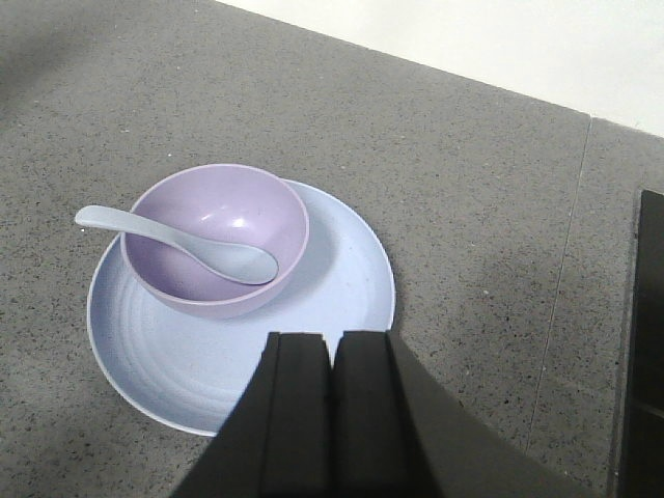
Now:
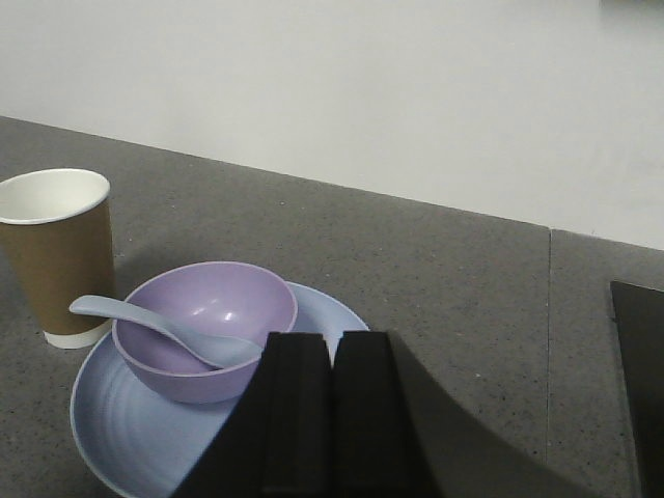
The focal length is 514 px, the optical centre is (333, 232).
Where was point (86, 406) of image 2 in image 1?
[102, 313]
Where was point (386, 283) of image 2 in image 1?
[404, 181]
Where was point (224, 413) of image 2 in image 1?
[235, 323]
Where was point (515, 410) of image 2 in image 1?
[517, 332]
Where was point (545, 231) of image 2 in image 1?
[584, 120]
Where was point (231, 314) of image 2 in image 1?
[242, 221]
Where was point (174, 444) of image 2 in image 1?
[189, 353]
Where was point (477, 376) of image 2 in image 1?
[485, 293]
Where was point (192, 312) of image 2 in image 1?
[201, 218]
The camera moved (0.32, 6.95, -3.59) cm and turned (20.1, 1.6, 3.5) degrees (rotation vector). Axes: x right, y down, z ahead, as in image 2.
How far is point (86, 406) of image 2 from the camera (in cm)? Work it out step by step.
Match in image 1: (102, 313)
Lens distortion: small
With the camera's turn undone = (102, 313) rotated by (-20.1, -1.6, -3.5) degrees = (63, 538)
Parallax in y = 538 - 406 = 132 px
Pixels from centre = 538 - 232 = 306 px
Depth = (focal length · move down - pixels from centre · move ahead) / parallax = (514 · 6.95 - 306 · (-3.59)) / 132 = (3572.3 - (-1098.54)) / 132 = 4670.84 / 132 = 35.4 cm
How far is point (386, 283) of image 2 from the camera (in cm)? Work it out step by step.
Match in image 1: (404, 181)
Lens distortion: small
With the camera's turn undone = (404, 181) rotated by (-20.1, -1.6, -3.5) degrees = (393, 360)
Parallax in y = 360 - 283 = 77 px
Pixels from centre = 360 - 232 = 128 px
Depth = (focal length · move down - pixels from centre · move ahead) / parallax = (514 · 6.95 - 128 · (-3.59)) / 77 = (3572.3 - (-459.52)) / 77 = 4031.82 / 77 = 52.4 cm
